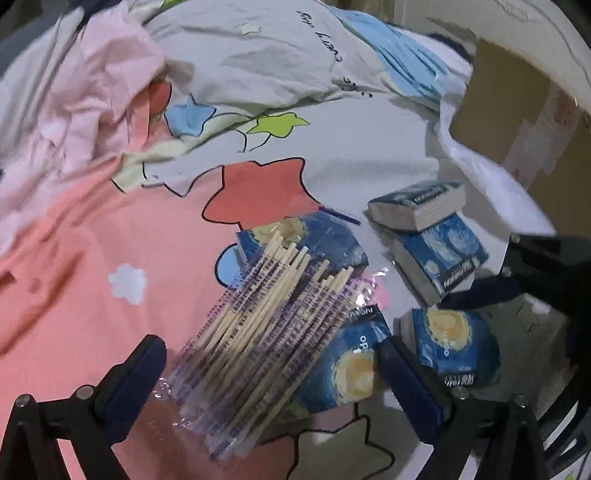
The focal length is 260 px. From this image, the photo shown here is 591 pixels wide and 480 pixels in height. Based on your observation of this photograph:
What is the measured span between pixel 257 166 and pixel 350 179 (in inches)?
2.98

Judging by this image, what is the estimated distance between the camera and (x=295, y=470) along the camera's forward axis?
8.5cm

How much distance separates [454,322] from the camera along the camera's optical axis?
0.371ft

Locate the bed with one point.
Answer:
(50, 312)

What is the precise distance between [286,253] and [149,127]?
0.226 m

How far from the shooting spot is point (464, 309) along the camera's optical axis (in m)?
0.128

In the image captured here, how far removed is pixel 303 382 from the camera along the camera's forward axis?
10.0 centimetres

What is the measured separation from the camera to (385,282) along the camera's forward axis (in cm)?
15.1

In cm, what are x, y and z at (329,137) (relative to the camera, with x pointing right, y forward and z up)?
(3.6, 24.8, 10.5)

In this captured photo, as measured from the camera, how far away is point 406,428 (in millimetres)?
99

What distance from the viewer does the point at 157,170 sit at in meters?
0.205

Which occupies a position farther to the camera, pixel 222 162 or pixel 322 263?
pixel 222 162

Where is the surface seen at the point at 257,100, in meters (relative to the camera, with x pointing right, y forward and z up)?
(-0.038, 0.251, 0.154)

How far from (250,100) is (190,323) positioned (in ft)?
0.757

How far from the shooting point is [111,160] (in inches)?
7.85

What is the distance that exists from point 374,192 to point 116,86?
28.1cm

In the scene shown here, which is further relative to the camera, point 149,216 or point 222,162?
point 222,162

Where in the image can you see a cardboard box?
(534, 116)
